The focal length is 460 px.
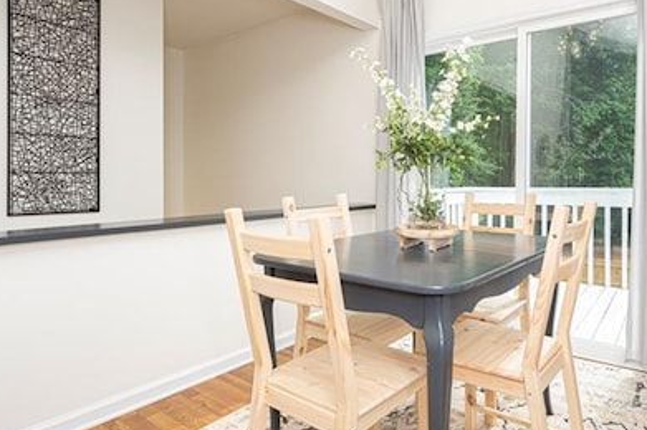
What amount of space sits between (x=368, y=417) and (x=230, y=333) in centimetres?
161

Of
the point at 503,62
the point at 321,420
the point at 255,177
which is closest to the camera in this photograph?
the point at 321,420

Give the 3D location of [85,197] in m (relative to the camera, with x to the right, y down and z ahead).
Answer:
(-1.48, -0.13, 3.21)

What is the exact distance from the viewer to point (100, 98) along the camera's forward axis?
321cm

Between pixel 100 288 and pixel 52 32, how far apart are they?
172 cm

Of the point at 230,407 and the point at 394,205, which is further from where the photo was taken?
the point at 394,205

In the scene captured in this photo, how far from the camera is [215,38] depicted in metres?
4.98

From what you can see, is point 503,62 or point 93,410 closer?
point 93,410

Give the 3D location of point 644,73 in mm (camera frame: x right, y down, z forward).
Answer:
(1670, -736, 2093)

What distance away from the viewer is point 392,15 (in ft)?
10.6

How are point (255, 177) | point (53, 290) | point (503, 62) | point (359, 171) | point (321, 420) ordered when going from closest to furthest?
point (321, 420), point (53, 290), point (503, 62), point (359, 171), point (255, 177)

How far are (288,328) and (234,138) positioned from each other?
243cm

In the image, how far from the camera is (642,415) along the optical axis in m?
1.85

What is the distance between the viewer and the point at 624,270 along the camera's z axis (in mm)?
2438

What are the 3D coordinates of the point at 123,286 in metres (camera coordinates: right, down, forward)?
(-0.88, 0.32, 2.29)

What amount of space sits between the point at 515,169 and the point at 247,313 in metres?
2.09

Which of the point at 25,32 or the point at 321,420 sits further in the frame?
the point at 25,32

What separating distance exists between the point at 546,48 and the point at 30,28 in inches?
120

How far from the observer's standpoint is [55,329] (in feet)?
6.93

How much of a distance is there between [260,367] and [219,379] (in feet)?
4.28

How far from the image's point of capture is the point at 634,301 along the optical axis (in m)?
2.24

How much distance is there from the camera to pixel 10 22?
2.81 m

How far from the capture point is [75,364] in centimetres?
218
